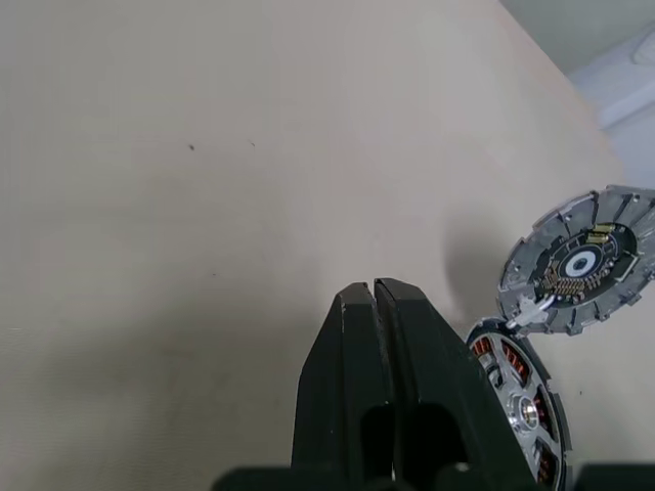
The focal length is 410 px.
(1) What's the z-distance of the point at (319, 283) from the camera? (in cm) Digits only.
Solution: 17.1
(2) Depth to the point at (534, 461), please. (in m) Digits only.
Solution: 0.179
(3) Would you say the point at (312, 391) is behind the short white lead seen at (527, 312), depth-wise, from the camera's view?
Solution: No.
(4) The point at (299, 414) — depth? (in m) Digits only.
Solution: 0.063
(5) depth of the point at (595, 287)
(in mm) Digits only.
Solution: 204
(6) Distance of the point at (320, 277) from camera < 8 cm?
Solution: No.
